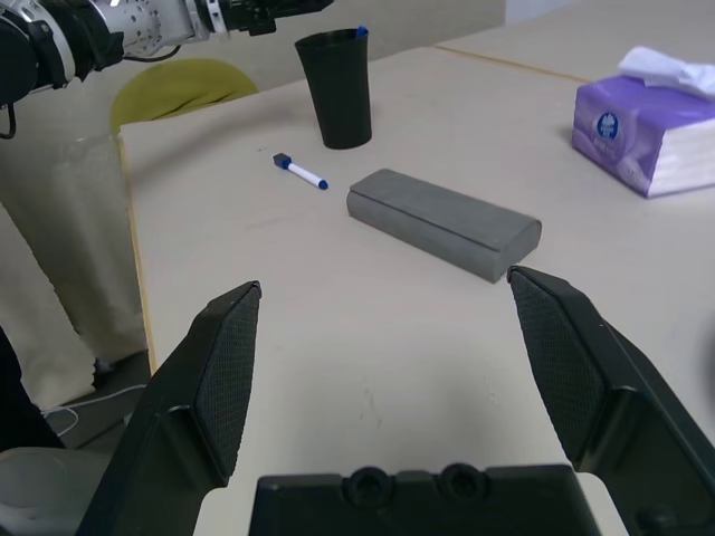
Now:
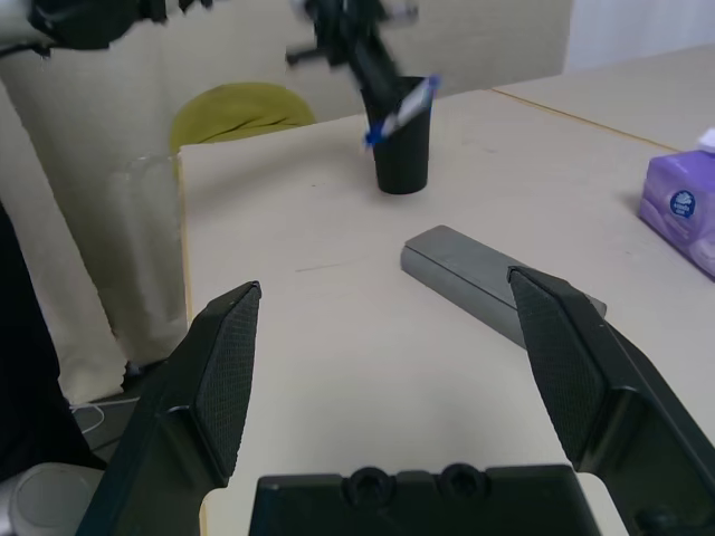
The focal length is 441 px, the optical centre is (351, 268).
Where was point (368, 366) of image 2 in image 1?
[321, 305]
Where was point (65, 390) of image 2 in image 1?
[33, 396]
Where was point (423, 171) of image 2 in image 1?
[367, 124]
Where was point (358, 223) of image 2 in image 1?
[305, 179]
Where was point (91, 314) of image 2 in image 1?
[50, 314]
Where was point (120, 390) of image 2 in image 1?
[91, 389]
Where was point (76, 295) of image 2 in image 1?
[31, 296]
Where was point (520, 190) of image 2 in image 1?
[461, 133]
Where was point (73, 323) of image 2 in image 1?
[32, 325]
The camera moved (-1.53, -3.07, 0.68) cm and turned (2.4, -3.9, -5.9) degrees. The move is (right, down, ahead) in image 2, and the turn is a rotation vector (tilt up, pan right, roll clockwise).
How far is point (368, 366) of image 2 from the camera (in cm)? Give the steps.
Match in image 1: (321, 305)
Lens distortion: small
With the camera's turn undone = (321, 305) rotated by (-2.4, 3.9, 5.9) degrees = (346, 322)
Shift in y = 322 - 366 = -44 px
Pixels from centre = 322 - 268 = 54 px
Depth = (focal length * move down - pixels from centre * move ahead) / shift = (441 * (-3.07) - 54 * 0.68) / (-44) = (-1353.87 - 36.72) / (-44) = -1390.59 / (-44) = 31.6 cm
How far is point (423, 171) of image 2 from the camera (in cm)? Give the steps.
Match in image 1: (367, 124)
Lens distortion: small
With the camera's turn undone = (367, 124) rotated by (-2.4, 3.9, 5.9) degrees = (410, 147)
Shift in y = 147 - 171 = -24 px
Pixels from centre = 147 - 268 = -121 px
Depth = (focal length * move down - pixels from centre * move ahead) / shift = (441 * (-3.07) - (-121) * 0.68) / (-24) = (-1353.87 - (-82.28)) / (-24) = -1271.59 / (-24) = 53.0 cm
